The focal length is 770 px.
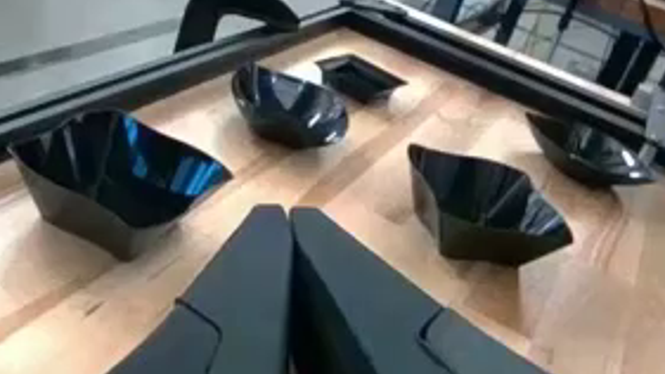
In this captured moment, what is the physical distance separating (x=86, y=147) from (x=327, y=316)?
34.1 cm

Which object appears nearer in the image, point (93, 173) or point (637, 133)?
point (93, 173)

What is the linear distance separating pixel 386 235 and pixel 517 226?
7.9 centimetres

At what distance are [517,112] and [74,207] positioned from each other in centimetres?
49.5

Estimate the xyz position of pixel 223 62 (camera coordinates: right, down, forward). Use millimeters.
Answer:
(-86, -97, 587)

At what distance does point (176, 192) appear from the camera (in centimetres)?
39.9

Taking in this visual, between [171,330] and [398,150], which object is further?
[398,150]

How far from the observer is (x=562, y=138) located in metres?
0.68

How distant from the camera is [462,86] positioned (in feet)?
2.46

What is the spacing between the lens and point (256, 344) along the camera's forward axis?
6.7cm

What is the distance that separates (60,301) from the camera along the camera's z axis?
321 mm

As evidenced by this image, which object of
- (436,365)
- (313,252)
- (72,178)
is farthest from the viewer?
(72,178)

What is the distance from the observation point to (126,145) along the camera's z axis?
0.41 metres

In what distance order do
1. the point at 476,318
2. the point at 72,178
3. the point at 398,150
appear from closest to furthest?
the point at 72,178 < the point at 476,318 < the point at 398,150

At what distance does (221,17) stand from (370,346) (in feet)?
2.05

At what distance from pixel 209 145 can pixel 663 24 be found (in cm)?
142.1

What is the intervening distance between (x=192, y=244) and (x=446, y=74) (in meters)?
0.45

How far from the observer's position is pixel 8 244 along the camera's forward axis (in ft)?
1.11

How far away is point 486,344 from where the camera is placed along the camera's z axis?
0.235 ft

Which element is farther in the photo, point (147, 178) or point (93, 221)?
point (147, 178)

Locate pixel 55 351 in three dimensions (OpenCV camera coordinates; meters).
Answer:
(-0.110, 0.065, 0.298)

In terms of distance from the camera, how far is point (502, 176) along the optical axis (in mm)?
503

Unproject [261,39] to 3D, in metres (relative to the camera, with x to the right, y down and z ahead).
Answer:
(-0.062, -0.127, 0.650)
